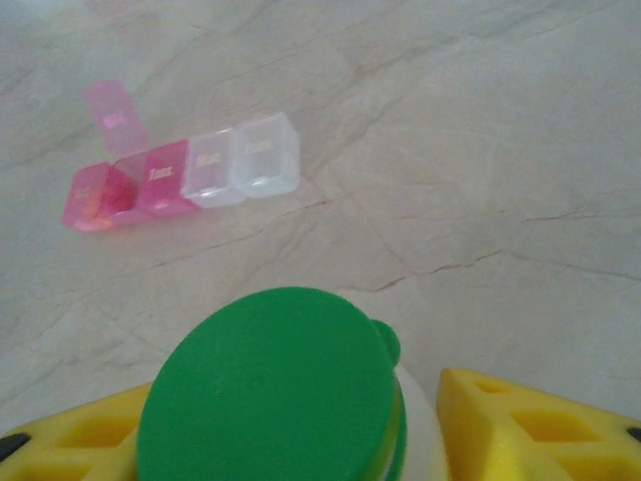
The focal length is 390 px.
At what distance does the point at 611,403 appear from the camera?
0.411ft

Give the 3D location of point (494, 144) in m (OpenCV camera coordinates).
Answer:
(0.079, -0.043, 0.174)

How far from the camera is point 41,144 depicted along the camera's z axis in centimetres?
31.2

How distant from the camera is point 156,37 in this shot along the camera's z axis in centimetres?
31.2

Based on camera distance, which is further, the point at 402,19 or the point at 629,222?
the point at 402,19

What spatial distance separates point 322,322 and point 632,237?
0.449 ft

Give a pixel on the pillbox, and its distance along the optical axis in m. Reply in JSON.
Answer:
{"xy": [180, 172], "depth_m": 0.206}

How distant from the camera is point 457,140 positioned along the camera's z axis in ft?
0.595

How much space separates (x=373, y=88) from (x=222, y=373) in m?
0.187

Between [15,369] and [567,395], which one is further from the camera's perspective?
[15,369]

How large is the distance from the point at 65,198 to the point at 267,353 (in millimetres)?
271

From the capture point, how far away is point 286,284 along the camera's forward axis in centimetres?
18.4

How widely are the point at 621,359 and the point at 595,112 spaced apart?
101 mm

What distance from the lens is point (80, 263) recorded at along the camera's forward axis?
24.1cm

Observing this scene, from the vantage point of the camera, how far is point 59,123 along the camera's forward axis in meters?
0.314

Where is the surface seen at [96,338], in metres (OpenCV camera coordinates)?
(-0.120, 0.053, 0.213)

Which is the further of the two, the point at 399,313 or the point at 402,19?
the point at 402,19

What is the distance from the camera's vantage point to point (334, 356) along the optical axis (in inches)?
2.45
